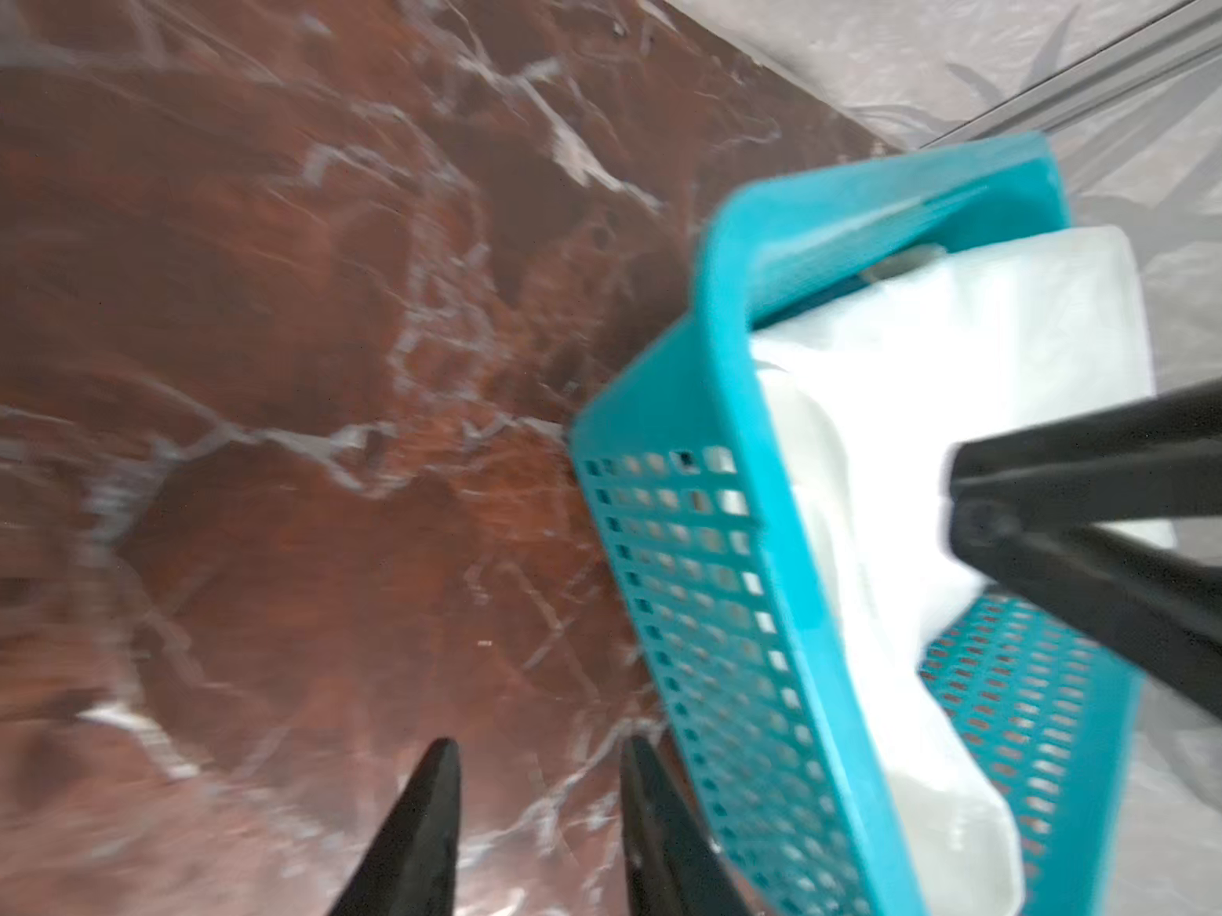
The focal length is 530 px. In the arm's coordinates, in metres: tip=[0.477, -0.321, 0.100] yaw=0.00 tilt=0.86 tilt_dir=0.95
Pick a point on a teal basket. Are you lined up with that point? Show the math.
Teal basket: at (671, 439)
Spot straight below the gripper: (381, 693)
Error right in the image ≈ 0.049 m
Error up in the image ≈ 0.066 m
Image right, in the arm's axes = (cos(yaw), sin(yaw)) = (cos(0.00), sin(0.00)) = (1.000, 0.000)
Image up, in the arm's axes = (-sin(yaw), cos(yaw)) = (0.000, 1.000)
Move = error right · image right + error up · image up = 0.049 · (1.000, 0.000) + 0.066 · (0.000, 1.000) = (0.049, 0.066) m
New position = tip + move = (0.477, -0.321) + (0.049, 0.066) = (0.526, -0.255) m
Distance to move = √(0.049² + 0.066²) = 0.082 m
Lined up (within 0.02 m)? 0.082 ≥ 0.02, so no
